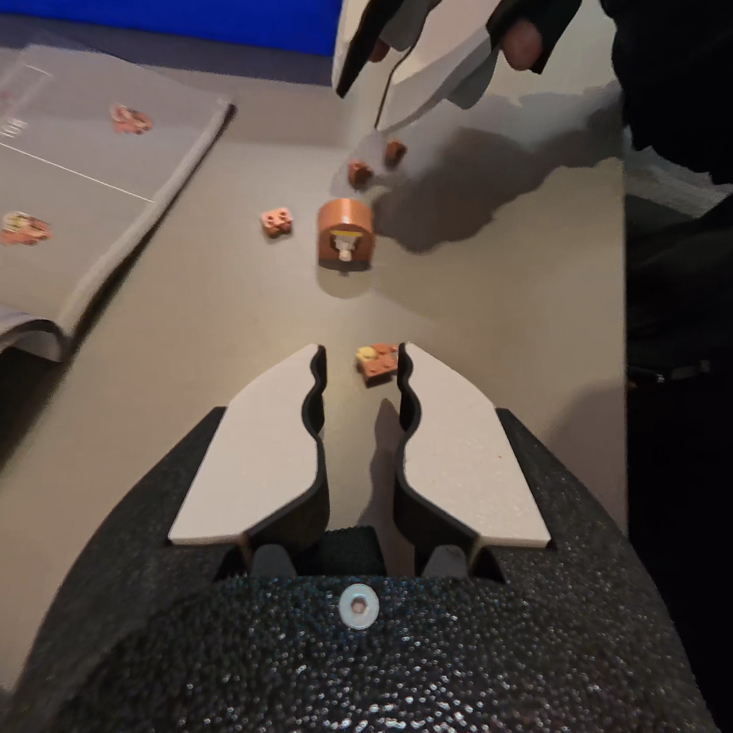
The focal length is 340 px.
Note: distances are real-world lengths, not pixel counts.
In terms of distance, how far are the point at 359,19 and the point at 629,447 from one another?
0.272 meters

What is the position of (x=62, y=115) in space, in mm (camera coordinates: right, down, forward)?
(-181, -149, 204)

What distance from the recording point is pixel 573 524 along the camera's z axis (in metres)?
0.064

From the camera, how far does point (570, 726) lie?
3.8 centimetres

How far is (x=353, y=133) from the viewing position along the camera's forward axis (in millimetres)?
243

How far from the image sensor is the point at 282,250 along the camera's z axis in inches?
7.98

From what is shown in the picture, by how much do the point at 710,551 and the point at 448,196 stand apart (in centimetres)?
25.1

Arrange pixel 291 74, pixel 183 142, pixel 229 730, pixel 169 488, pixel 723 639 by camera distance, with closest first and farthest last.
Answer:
pixel 229 730 → pixel 169 488 → pixel 723 639 → pixel 183 142 → pixel 291 74

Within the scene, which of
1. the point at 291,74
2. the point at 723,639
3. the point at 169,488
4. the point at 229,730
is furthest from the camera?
the point at 291,74

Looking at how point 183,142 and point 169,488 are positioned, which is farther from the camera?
point 183,142

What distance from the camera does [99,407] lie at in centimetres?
15.9

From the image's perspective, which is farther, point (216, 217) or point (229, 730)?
point (216, 217)

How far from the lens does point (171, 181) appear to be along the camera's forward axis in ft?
0.661

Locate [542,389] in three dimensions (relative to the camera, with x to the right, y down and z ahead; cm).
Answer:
(10.5, 1.4, 20.2)

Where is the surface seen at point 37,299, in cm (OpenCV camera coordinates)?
(-15.7, -3.2, 16.2)

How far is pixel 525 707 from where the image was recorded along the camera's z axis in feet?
0.128

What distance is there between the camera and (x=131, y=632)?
4.8cm

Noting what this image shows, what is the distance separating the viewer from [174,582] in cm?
5.4

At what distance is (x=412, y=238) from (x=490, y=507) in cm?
19.1

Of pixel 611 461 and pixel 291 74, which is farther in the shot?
pixel 291 74

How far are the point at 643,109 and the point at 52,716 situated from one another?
408 mm

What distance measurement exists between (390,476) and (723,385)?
0.587 ft

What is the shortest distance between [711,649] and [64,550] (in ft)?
0.982
